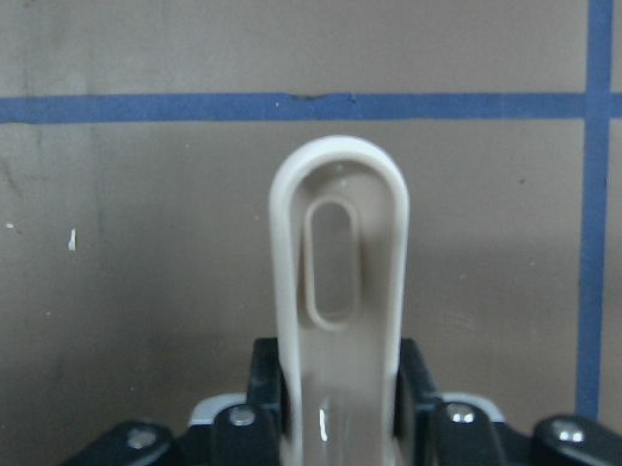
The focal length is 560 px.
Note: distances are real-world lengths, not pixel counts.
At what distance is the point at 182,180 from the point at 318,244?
0.185 ft

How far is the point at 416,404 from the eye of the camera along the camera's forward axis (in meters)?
0.121

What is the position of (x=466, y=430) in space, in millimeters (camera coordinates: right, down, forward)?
(29, 37, 104)

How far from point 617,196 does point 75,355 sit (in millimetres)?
218

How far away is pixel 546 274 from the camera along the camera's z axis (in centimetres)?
22.1

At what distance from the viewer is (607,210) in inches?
8.65

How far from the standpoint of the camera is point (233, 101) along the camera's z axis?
205mm

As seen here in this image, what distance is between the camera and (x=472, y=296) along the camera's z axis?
21.9 cm

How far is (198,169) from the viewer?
0.207m

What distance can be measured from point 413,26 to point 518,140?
59 mm

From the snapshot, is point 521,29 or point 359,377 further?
point 521,29

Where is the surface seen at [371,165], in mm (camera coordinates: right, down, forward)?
(13, -14, 118)

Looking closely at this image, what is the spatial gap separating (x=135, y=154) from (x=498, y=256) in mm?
144

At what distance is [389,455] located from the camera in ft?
0.478

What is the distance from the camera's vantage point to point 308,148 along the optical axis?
0.388 feet

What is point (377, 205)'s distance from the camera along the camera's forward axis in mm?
127

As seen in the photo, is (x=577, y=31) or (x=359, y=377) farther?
(x=577, y=31)

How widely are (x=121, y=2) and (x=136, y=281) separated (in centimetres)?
10.2

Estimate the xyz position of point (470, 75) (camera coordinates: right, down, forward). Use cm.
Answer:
(6.0, -5.9, 21.1)
